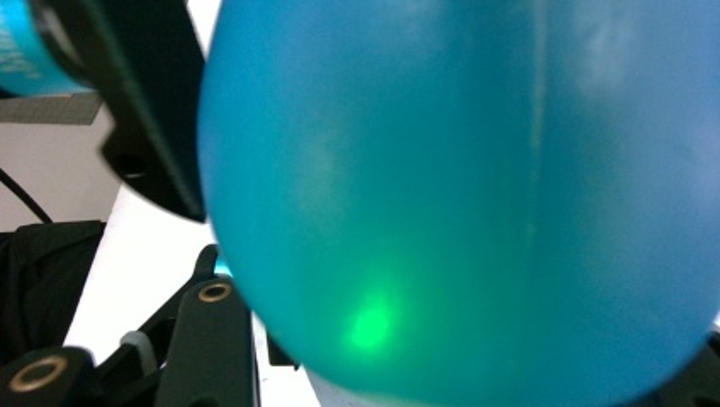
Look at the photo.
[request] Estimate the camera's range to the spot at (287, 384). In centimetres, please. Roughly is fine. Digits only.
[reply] 21
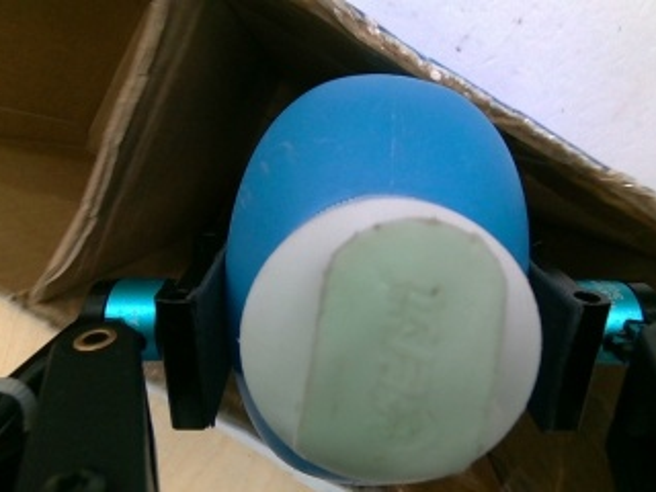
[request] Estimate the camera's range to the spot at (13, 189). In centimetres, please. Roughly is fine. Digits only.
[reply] 16
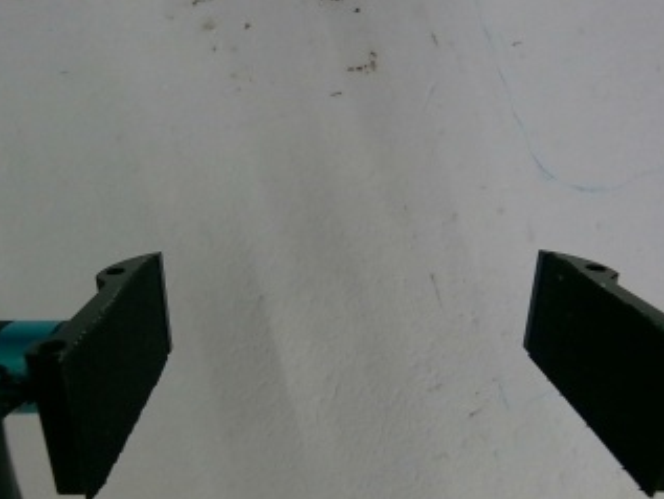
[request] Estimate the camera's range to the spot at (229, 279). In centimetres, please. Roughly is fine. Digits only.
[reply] 17
